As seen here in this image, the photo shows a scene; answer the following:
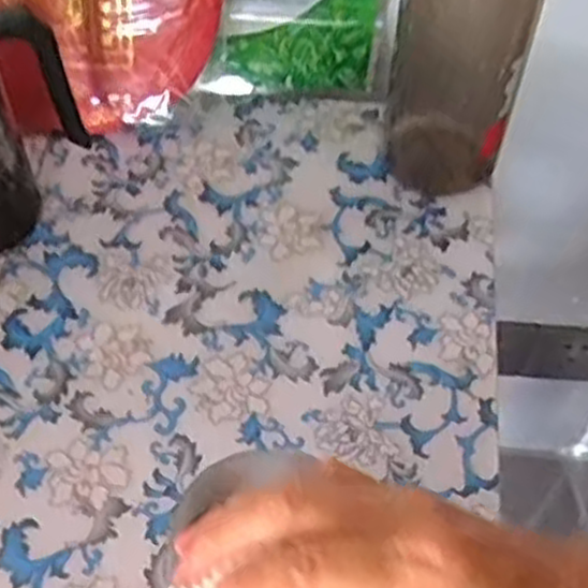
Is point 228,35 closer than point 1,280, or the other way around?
point 1,280

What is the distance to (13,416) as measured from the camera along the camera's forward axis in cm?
45.9

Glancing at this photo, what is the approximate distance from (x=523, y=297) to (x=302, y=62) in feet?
1.095

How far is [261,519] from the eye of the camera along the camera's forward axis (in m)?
0.276

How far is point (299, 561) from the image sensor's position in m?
0.262

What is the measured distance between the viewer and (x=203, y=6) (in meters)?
0.546

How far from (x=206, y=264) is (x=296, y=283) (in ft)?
0.184

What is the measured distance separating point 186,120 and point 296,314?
0.172 metres

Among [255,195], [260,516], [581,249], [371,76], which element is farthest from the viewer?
[581,249]

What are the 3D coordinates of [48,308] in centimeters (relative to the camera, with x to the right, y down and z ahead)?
(-14.5, 0.8, 50.5)

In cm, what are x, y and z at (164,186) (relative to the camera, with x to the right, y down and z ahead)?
(-8.4, -6.9, 56.8)

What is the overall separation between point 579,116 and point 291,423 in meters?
0.342

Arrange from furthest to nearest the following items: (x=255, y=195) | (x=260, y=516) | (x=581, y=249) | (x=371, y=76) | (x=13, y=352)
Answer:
(x=581, y=249), (x=371, y=76), (x=255, y=195), (x=13, y=352), (x=260, y=516)

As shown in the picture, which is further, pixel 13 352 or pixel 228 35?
pixel 228 35

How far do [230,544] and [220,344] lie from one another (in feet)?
0.724

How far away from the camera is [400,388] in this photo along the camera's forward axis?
1.557 feet

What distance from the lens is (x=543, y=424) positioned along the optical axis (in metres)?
1.005

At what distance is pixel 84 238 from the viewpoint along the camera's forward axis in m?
0.539

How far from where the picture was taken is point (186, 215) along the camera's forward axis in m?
0.552

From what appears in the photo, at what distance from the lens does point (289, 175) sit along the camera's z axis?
0.575 metres

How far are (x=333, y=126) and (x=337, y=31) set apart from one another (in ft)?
0.208

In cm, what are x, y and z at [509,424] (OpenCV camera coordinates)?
(25.1, 15.3, 101.7)
